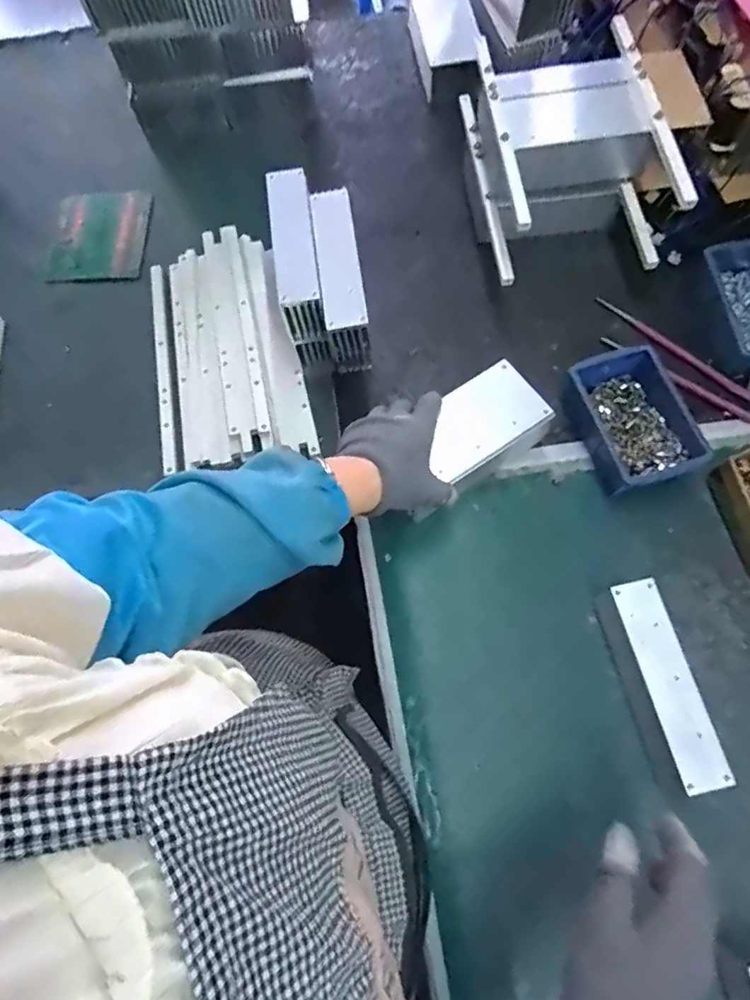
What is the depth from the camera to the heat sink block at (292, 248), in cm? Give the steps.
Opposite edges: (284, 170), (305, 346)
Actual size parallel to the image plane ≈ 18.4 cm
Apparent size = √((305 − 284)² + (346 − 170)²) = 177 px
Focal length ≈ 560 px
Distance = focal length × actual size / apparent size = 560 × 18.4 / 177 = 58.2 cm
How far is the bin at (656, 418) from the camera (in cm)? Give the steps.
Opposite edges: (593, 356), (662, 482)
Actual size parallel to the image plane ≈ 14.9 cm
Apparent size = √((662 − 593)² + (482 − 356)²) = 144 px
Distance = focal length × actual size / apparent size = 560 × 14.9 / 144 = 57.9 cm
